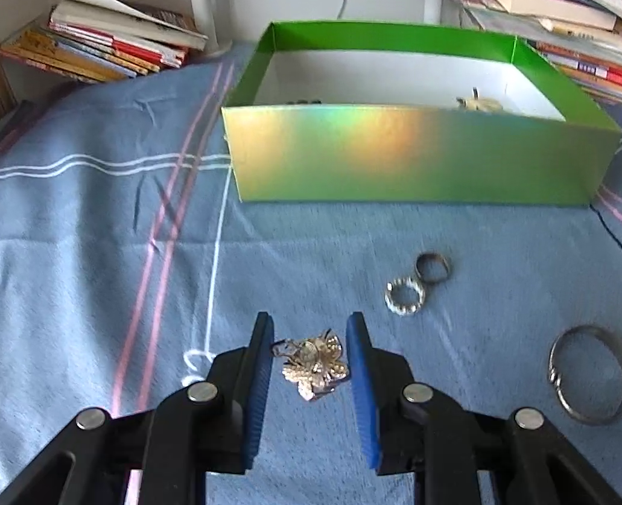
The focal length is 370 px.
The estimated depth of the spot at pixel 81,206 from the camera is 254 millimetres.
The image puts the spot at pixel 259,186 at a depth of 243 millimetres.
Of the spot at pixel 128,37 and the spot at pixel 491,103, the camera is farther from the spot at pixel 128,37.
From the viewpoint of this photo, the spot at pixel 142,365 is 175 millimetres away.
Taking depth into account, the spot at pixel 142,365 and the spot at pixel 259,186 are 136 millimetres apart.
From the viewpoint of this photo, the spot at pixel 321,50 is 351 millimetres away.
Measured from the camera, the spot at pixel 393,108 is 193 millimetres away.
